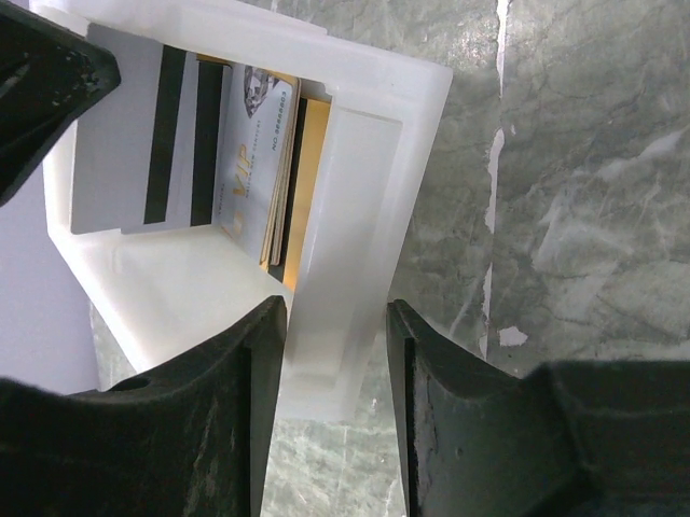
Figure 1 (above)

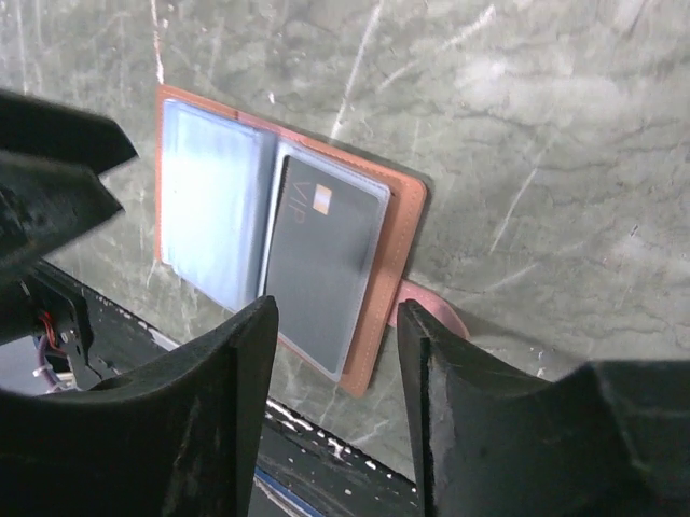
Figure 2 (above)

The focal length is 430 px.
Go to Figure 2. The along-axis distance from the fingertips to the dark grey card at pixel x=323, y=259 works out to 0.03 metres.
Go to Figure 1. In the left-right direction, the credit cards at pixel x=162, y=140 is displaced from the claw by 0.08 metres left.
